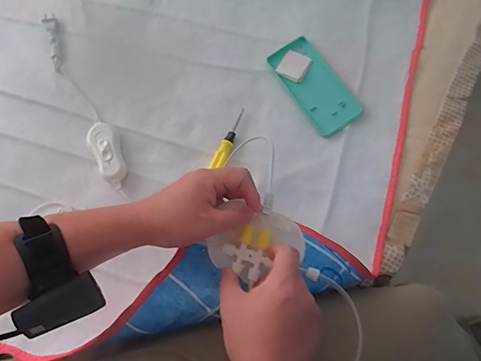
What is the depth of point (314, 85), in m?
0.587
